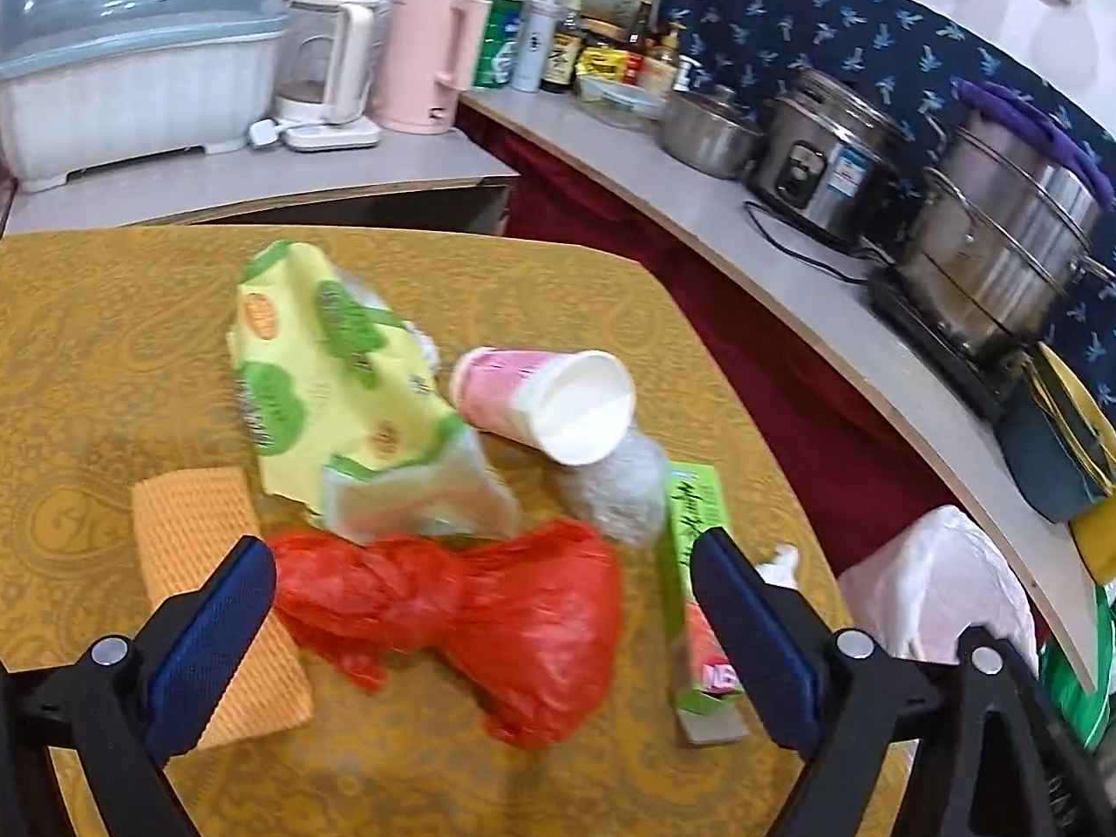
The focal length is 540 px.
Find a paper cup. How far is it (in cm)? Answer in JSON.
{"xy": [571, 407], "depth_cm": 26.9}
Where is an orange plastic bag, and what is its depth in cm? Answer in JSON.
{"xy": [527, 612], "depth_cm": 19.9}
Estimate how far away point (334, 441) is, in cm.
23.6
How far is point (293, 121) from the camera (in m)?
0.659
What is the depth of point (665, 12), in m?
1.059
